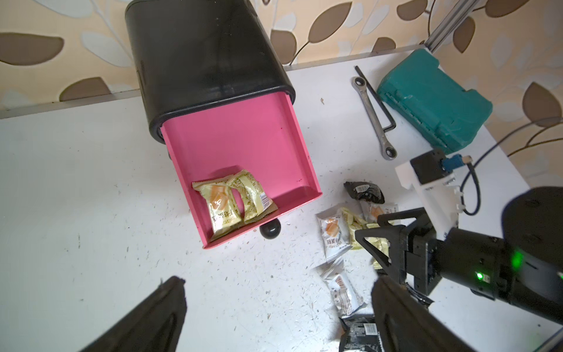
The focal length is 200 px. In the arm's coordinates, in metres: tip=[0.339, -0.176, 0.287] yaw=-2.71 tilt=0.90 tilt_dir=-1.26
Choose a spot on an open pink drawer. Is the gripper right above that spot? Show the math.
Open pink drawer: at (244, 137)
Going straight down, the gripper lands at: (257, 274)
Gap right in the picture ≈ -0.033 m
Gap up in the picture ≈ 0.175 m
Picture right, in the arm's axes = (cos(yaw), sin(yaw)) = (cos(-2.71), sin(-2.71)) = (-0.908, -0.418)
Picture up, in the arm's axes = (-sin(yaw), cos(yaw)) = (0.418, -0.908)
Move = gap right × picture right + gap up × picture up = -0.033 × (-0.908, -0.418) + 0.175 × (0.418, -0.908) = (0.103, -0.145) m
New position = tip + move = (0.339, -0.176) + (0.103, -0.145) = (0.442, -0.321) m
Distance to move = √(0.103² + (-0.145)²) = 0.178 m
Lined up (within 0.02 m)? 0.178 ≥ 0.02, so no
